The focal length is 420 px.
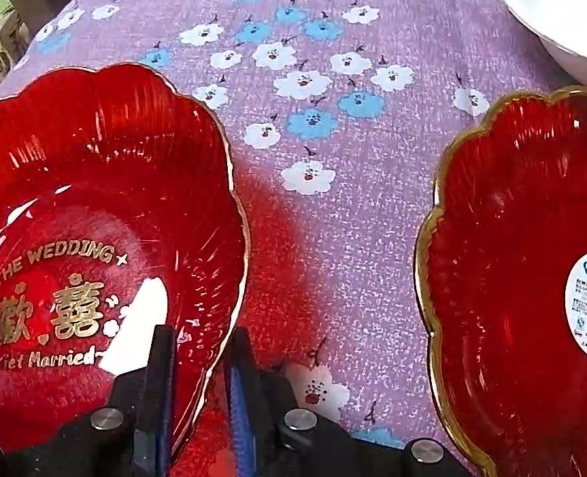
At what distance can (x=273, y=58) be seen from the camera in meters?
0.21

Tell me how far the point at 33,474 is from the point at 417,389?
0.12 meters

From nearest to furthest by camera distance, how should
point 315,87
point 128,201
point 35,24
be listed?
point 128,201 → point 315,87 → point 35,24

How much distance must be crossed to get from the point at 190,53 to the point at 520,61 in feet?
0.62

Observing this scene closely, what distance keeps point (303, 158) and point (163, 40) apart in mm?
136

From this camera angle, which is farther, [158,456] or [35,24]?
[35,24]

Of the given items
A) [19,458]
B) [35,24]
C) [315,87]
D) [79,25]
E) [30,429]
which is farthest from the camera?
[35,24]

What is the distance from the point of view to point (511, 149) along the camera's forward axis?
5.81 inches

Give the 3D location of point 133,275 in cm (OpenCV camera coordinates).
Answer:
(-6.5, 1.6, 16.2)

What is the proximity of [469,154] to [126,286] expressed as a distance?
0.14m

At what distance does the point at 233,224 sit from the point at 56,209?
10.3 centimetres

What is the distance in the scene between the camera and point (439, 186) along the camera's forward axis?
0.439ft

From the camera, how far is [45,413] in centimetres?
13.8

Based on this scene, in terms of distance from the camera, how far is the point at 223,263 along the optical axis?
145mm

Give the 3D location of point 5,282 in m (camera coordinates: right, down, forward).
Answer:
(-0.140, 0.023, 0.169)

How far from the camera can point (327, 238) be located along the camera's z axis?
0.16 meters

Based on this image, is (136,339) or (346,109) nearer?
(136,339)

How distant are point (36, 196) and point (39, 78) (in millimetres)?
62

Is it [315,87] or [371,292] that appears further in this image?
[315,87]

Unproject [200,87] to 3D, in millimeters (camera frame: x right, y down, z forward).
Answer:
(-47, -81, 210)

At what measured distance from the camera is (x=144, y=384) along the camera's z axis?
0.287 ft

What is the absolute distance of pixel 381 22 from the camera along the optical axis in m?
0.21

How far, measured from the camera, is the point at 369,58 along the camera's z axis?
201mm
